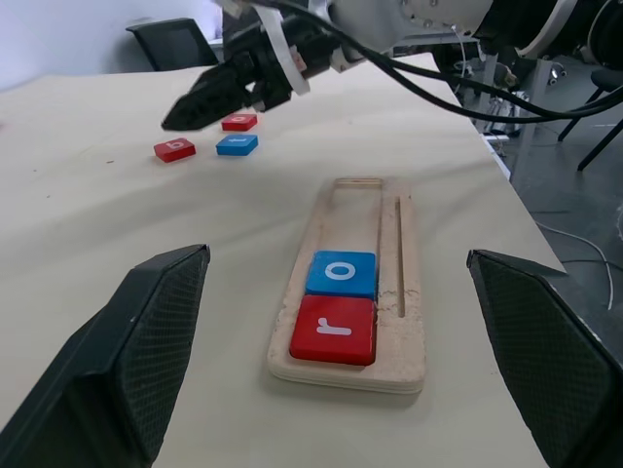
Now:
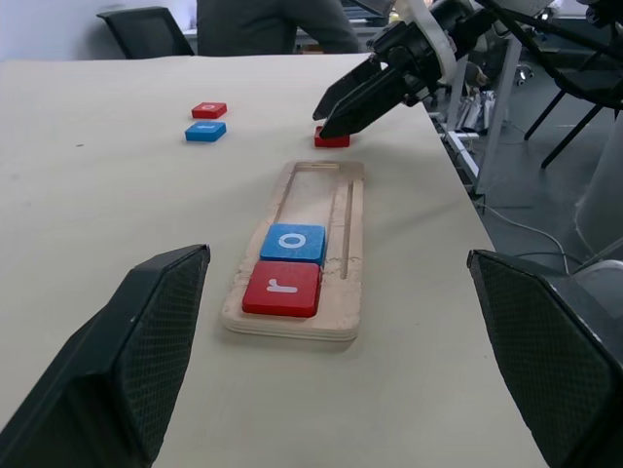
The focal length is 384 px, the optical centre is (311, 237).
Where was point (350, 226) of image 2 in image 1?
[402, 252]
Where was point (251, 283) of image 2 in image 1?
[299, 322]
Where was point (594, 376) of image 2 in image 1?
on the gripper
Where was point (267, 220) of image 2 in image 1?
[309, 246]
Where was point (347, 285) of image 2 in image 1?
[406, 324]
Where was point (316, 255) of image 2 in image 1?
[369, 289]
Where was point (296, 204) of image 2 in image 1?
[339, 225]
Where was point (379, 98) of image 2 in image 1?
moved
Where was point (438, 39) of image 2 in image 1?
moved
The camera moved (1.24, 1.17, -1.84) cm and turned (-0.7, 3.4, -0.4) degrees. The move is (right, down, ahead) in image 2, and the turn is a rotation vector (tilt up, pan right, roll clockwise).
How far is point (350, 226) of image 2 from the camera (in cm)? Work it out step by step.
Same point in image 1: (402, 252)
Lens distortion: small
With the camera's turn undone = (402, 252) rotated by (0.7, -3.4, 0.4) degrees = (378, 248)
Parallax in x = 378 - 350 = 28 px
Pixels from centre = 378 - 311 = 67 px
Depth = (focal length · move right - pixels from centre · move ahead) / parallax = (384 · 1.24 - 67 · (-1.84)) / 28 = (476.16 - (-123.28)) / 28 = 599.44 / 28 = 21.4 cm
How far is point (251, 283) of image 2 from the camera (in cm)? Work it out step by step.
Same point in image 1: (299, 322)
Lens distortion: small
With the camera's turn undone = (299, 322) rotated by (0.7, -3.4, 0.4) degrees = (276, 317)
Parallax in y = 317 - 283 = 34 px
Pixels from centre = 317 - 237 = 80 px
Depth = (focal length · move down - pixels from centre · move ahead) / parallax = (384 · 1.17 - 80 · (-1.84)) / 34 = (449.28 - (-147.2)) / 34 = 596.48 / 34 = 17.5 cm
